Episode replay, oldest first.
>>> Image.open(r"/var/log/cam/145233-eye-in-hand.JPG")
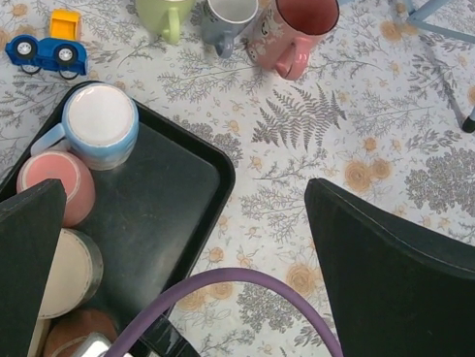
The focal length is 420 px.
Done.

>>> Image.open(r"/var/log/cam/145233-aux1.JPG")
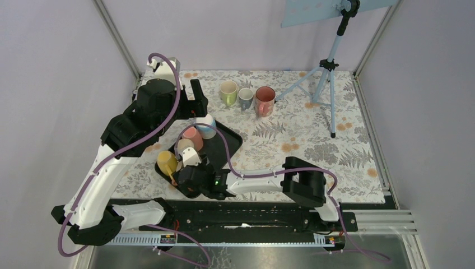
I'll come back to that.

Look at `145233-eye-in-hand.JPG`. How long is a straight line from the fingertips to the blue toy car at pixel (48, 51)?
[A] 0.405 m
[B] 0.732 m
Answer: A
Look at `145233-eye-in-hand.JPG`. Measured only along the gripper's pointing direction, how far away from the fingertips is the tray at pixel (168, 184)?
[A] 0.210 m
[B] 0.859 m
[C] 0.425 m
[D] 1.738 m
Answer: A
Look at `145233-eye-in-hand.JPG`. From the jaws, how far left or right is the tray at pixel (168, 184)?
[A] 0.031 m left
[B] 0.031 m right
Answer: A
